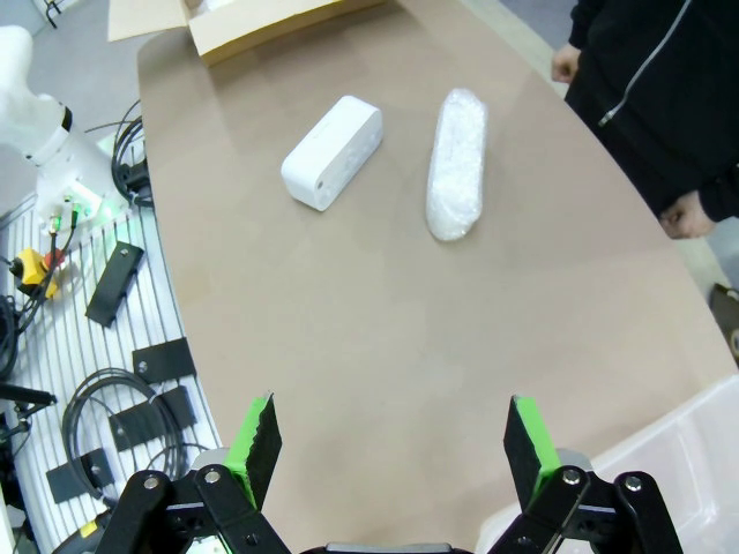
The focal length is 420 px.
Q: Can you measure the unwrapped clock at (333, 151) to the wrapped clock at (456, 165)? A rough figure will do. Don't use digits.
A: Thirteen centimetres
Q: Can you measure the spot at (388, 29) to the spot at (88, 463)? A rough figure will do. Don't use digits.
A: Eighty-seven centimetres
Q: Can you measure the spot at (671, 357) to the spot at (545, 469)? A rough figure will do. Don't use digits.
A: Forty-four centimetres
